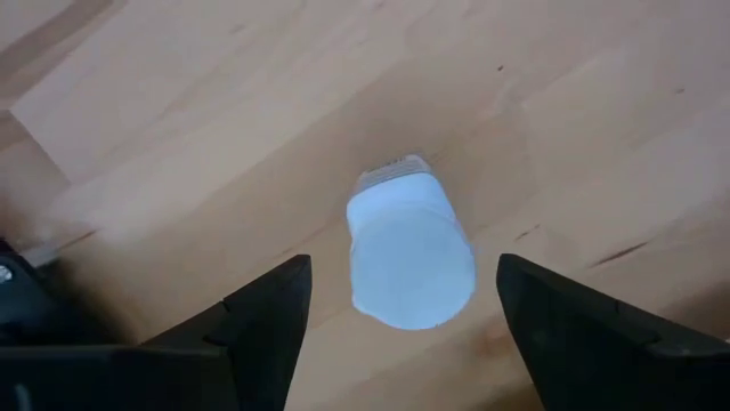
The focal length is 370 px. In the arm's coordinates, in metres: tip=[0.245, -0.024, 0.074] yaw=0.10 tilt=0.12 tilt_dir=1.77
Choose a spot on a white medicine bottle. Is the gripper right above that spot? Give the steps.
White medicine bottle: at (410, 262)
Where the gripper would land: (401, 269)
Offset right in the image ≈ 0.002 m
Offset up in the image ≈ 0.002 m
Image right, in the arm's axes = (cos(yaw), sin(yaw)) = (cos(0.10), sin(0.10)) = (0.995, 0.100)
Image up, in the arm's axes = (-sin(yaw), cos(yaw)) = (-0.100, 0.995)
Move = offset right × image right + offset up × image up = 0.002 × (0.995, 0.100) + 0.002 × (-0.100, 0.995) = (0.002, 0.002) m
New position = tip + move = (0.245, -0.024) + (0.002, 0.002) = (0.247, -0.022) m
Length of the move = √(0.002² + 0.002²) = 0.003 m
Lined up (within 0.02 m)? 0.003 < 0.02, so yes
